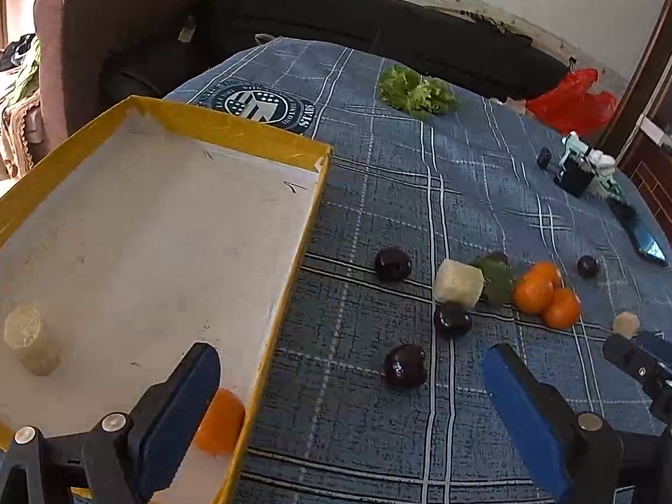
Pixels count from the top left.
<question>Is the yellow-rimmed tray seen at (162, 232) nearer the camera than the dark purple round plum seen at (404, 365), or is it the reverse?</question>
<answer>dark purple round plum</answer>
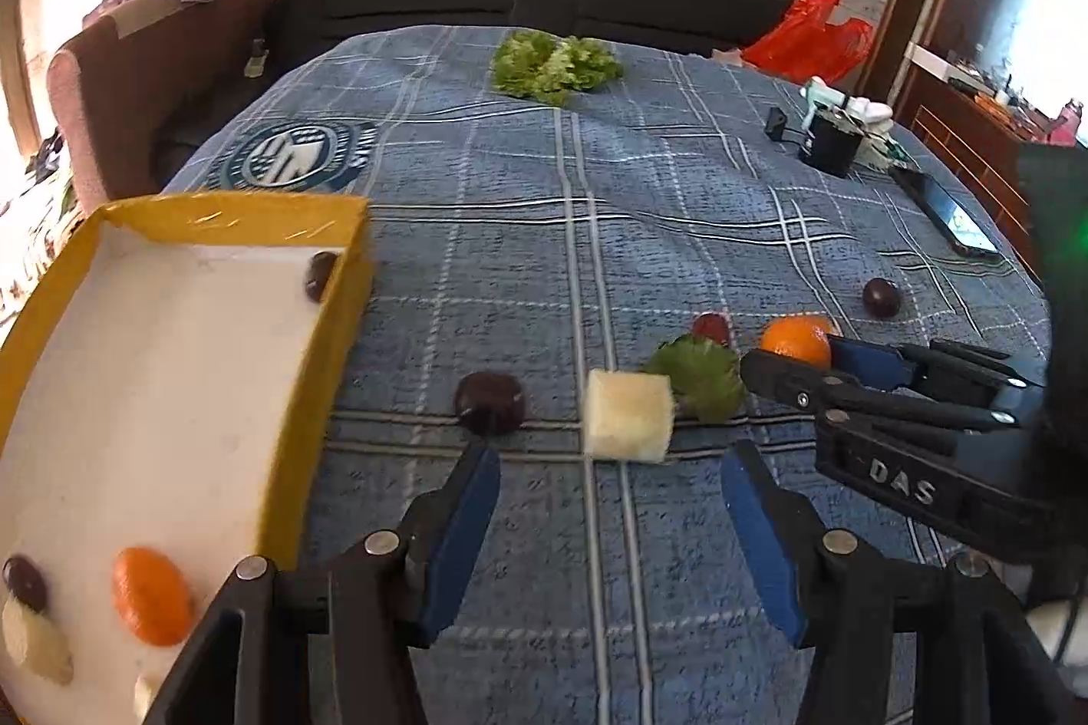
<question>Is the red bag seen at (803, 46) nearer the camera than the blue checked cloth seen at (611, 659), or is it the reverse?</question>
<answer>blue checked cloth</answer>
